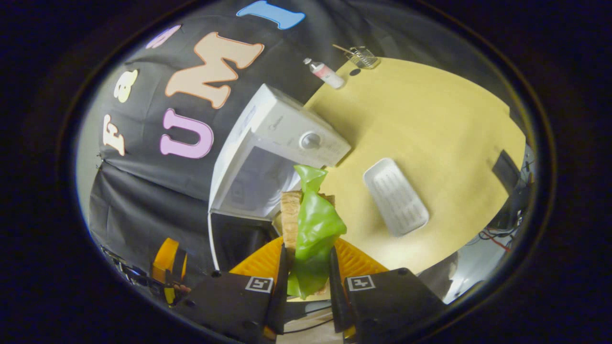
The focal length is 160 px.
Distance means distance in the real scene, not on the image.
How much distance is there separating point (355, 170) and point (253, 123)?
0.269m

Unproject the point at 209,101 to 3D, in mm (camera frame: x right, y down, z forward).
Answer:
(-395, -345, 455)

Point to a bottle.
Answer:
(325, 72)

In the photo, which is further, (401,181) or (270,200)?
(270,200)

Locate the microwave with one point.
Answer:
(282,134)

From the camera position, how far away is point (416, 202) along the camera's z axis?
0.772 ft

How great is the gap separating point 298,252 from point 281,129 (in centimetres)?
23.9

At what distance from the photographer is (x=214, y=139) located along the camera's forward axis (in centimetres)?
59.6

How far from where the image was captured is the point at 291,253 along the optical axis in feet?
0.344

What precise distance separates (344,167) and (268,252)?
1.102 feet

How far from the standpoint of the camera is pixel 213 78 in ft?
1.264

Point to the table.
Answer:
[430,124]

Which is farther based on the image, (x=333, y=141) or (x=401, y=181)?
(x=333, y=141)

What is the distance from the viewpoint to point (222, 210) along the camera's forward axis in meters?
0.426

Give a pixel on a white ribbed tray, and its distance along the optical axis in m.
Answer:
(394, 196), 0.275 m

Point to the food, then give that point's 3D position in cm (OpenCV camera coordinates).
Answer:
[313, 229], at (0.5, 4.2, 9.9)

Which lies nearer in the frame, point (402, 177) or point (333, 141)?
point (402, 177)

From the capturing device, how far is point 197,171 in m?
0.657

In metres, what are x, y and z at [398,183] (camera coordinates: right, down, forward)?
(0.194, 0.018, 0.276)

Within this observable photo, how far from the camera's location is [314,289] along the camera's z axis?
0.095 metres

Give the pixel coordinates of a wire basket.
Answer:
[363,56]

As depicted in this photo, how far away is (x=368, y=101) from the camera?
1.283ft

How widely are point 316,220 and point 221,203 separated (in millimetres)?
408
